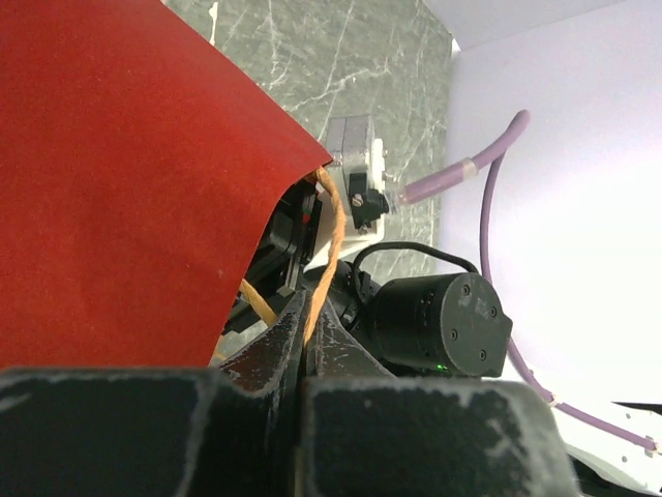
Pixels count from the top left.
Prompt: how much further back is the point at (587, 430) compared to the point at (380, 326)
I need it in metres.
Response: 0.065

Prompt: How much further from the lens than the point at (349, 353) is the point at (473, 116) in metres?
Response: 0.840

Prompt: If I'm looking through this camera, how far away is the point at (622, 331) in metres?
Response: 0.708

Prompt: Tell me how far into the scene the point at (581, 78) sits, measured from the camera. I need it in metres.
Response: 0.791

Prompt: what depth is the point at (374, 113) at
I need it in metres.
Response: 0.707

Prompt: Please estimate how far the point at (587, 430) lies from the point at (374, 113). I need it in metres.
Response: 0.560

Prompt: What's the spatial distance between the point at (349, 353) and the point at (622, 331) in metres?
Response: 0.812

